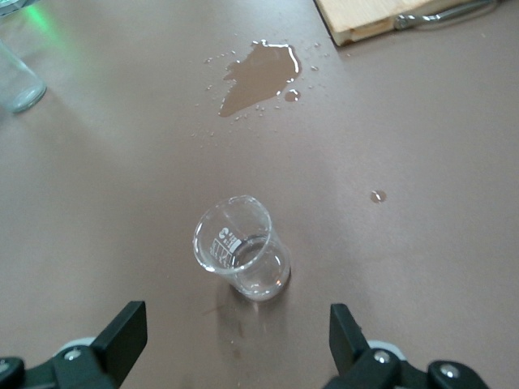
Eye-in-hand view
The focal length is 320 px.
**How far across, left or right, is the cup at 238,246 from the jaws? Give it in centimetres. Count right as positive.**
-0.6

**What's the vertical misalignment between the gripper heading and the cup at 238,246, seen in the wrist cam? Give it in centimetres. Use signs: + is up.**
+1.3

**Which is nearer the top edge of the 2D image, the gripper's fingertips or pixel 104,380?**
the gripper's fingertips

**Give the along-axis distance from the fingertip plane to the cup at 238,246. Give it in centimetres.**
7.5

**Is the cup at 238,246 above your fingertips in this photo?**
yes

